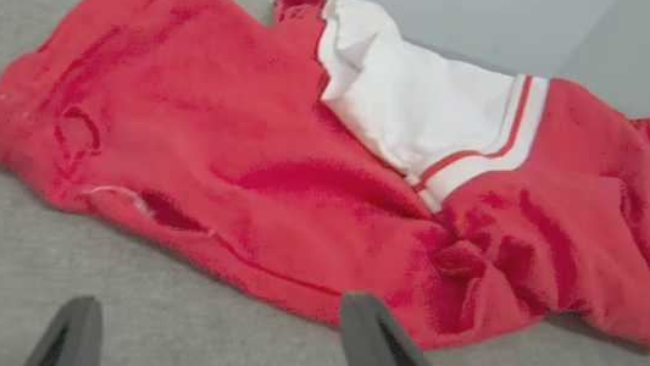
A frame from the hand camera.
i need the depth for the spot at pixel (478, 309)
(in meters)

approx. 0.215 meters

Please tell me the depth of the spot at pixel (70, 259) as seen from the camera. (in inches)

approx. 6.9 inches

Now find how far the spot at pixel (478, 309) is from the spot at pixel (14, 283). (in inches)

approx. 6.0 inches

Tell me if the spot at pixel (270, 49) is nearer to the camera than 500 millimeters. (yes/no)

yes

